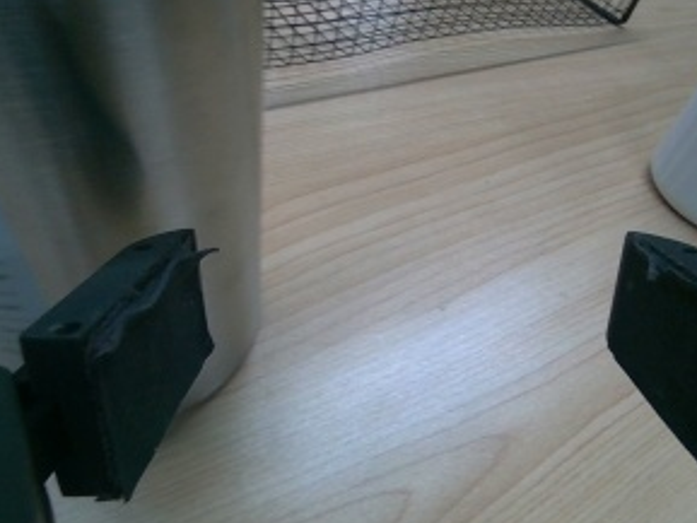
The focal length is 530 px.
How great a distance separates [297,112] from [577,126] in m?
0.165

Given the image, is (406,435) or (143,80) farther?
(406,435)

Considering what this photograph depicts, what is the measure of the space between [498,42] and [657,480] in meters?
0.295

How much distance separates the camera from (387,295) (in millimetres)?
208

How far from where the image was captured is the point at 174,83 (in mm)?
88

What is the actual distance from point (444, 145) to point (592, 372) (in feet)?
0.451

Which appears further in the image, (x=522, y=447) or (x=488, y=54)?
(x=488, y=54)

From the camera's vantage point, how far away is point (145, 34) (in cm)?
7.9

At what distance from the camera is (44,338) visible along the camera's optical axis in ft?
0.214

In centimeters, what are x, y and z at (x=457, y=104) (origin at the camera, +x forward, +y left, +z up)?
(30.2, -6.3, 9.1)

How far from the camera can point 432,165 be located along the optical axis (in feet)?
0.866

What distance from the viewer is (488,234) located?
9.32 inches

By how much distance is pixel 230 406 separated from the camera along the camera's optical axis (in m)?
0.172

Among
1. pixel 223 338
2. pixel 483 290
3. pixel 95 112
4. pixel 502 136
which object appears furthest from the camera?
pixel 502 136

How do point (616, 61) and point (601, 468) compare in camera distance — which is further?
point (616, 61)

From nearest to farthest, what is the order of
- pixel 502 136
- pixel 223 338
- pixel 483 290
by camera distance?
pixel 223 338 < pixel 483 290 < pixel 502 136

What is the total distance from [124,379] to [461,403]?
134 millimetres

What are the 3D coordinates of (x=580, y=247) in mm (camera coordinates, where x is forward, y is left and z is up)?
(240, -109, 7)

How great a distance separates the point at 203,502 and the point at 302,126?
182 millimetres

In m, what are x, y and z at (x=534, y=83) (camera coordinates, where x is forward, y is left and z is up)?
(0.331, -0.120, 0.115)

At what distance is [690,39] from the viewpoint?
41.4 cm

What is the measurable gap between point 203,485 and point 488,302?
0.411ft

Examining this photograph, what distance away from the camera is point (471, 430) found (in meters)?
0.176
